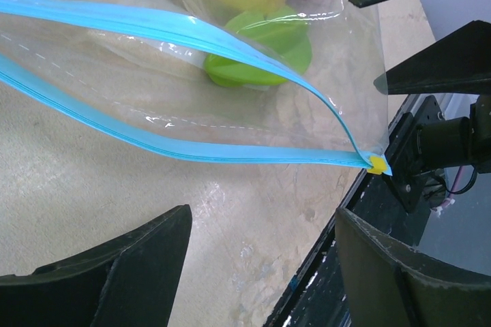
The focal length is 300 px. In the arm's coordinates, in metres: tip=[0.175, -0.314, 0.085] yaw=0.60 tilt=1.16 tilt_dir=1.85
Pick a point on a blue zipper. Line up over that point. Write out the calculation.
Blue zipper: pixel (167, 26)
Spot straight below the gripper: (199, 217)
Gap right in the picture ≈ -0.063 m
Gap up in the picture ≈ 0.059 m
Picture right, in the arm's axes = (cos(yaw), sin(yaw)) = (cos(0.60), sin(0.60)) = (0.825, 0.565)
Picture up, in the arm's axes = (-sin(yaw), cos(yaw)) = (-0.565, 0.825)
Move = gap right * picture right + gap up * picture up = -0.063 * (0.825, 0.565) + 0.059 * (-0.565, 0.825) = (-0.085, 0.013) m
Target = tip + move = (0.175, -0.314) + (-0.085, 0.013) = (0.090, -0.301) m
Length of the move = sqrt((-0.085)^2 + 0.013^2) = 0.086 m
Lined up before the move (within 0.02 m)? 0.086 >= 0.02, so no
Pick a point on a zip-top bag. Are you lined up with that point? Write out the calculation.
Zip-top bag: pixel (217, 81)
Spot straight below the gripper: (199, 217)
Gap right in the picture ≈ 0.001 m
Gap up in the picture ≈ 0.100 m
Picture right, in the arm's axes = (cos(yaw), sin(yaw)) = (cos(0.60), sin(0.60)) = (0.825, 0.565)
Picture up, in the arm's axes = (-sin(yaw), cos(yaw)) = (-0.565, 0.825)
Move = gap right * picture right + gap up * picture up = 0.001 * (0.825, 0.565) + 0.100 * (-0.565, 0.825) = (-0.056, 0.083) m
Target = tip + move = (0.175, -0.314) + (-0.056, 0.083) = (0.119, -0.231) m
Length of the move = sqrt((-0.056)^2 + 0.083^2) = 0.100 m
Lined up (within 0.02 m)? 0.100 >= 0.02, so no
